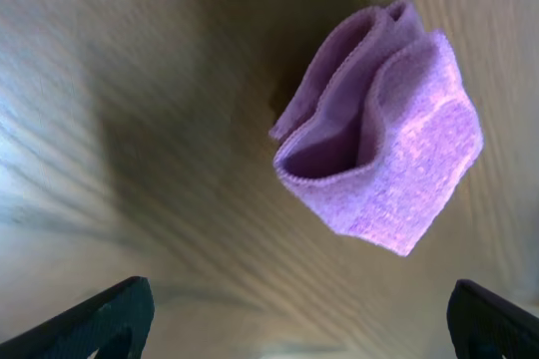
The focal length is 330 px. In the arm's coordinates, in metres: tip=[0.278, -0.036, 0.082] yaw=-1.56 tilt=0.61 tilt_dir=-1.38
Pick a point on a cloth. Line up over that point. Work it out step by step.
Cloth: pixel (375, 130)
Where the gripper would land: (189, 188)
Offset right in the picture ≈ 0.071 m
Offset up in the picture ≈ 0.034 m
Picture right, in the arm's axes = (cos(yaw), sin(yaw)) = (cos(-1.56), sin(-1.56)) = (0.011, -1.000)
Picture up, in the arm's axes = (-sin(yaw), cos(yaw)) = (1.000, 0.011)
Move = offset right × picture right + offset up × picture up = 0.071 × (0.011, -1.000) + 0.034 × (1.000, 0.011) = (0.035, -0.071) m
Target = tip + move = (0.278, -0.036) + (0.035, -0.071) = (0.313, -0.107) m
Length of the move = √(0.035² + (-0.071)²) = 0.079 m
Lined up to begin with (within 0.02 m)? 0.079 ≥ 0.02, so no
